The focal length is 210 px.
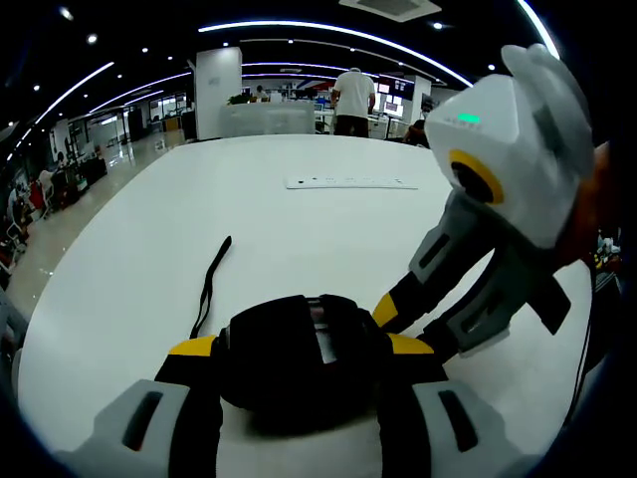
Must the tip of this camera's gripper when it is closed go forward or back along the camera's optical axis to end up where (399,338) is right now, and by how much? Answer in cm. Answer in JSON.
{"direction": "back", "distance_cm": 1.9}

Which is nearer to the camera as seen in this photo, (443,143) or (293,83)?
(443,143)

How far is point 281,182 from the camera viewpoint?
38.7cm

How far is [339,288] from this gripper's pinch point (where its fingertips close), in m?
0.086

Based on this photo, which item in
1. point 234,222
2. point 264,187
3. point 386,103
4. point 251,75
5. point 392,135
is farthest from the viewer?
point 251,75

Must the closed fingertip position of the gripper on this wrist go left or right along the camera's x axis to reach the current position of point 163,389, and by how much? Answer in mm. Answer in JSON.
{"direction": "left", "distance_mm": 53}

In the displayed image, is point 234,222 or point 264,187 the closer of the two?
point 234,222

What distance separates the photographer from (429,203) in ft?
1.228

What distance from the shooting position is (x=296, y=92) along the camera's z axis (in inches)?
185.14

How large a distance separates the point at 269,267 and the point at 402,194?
1.051ft

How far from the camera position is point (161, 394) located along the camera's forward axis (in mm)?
44

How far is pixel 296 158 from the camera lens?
532mm

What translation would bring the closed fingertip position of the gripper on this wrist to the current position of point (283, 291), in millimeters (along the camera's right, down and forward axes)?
(-28, -15, 73)

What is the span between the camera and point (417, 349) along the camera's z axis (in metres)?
0.082

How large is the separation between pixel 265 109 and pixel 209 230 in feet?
2.812

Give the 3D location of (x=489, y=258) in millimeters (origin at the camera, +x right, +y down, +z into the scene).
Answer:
(290, 23, 246)

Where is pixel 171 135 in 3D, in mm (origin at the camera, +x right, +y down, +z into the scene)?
(-3479, -2722, 3924)

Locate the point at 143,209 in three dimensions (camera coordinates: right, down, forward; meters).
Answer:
(-0.308, -0.064, 0.296)

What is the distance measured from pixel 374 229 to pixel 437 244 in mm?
161

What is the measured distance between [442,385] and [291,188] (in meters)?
0.360

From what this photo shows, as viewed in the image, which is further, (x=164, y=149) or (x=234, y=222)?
(x=164, y=149)

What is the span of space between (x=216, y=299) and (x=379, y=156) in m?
0.671

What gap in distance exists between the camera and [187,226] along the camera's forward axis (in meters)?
0.261

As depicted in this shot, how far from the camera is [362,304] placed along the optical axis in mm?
181

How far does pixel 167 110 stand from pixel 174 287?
614.7cm

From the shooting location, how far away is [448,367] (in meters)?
0.125

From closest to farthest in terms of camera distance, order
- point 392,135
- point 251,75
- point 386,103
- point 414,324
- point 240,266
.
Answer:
point 414,324, point 240,266, point 386,103, point 392,135, point 251,75
